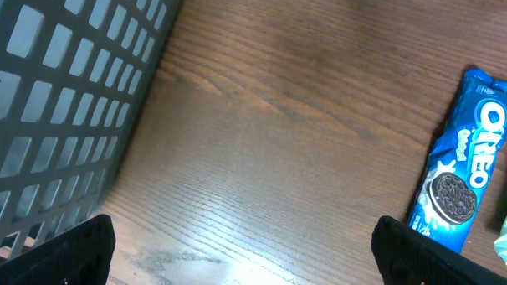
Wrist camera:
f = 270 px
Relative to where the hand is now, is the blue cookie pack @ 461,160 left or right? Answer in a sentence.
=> With respect to the fingers, the blue cookie pack @ 461,160 is located on the right.
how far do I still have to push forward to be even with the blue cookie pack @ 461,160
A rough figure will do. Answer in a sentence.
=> In the gripper's forward direction, the gap from the tips to the blue cookie pack @ 461,160 measures 6 inches.
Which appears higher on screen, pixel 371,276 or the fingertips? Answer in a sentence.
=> In the photo, the fingertips appear higher than pixel 371,276.
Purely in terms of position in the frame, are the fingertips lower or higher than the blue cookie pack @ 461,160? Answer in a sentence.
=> The fingertips are lower in the frame.
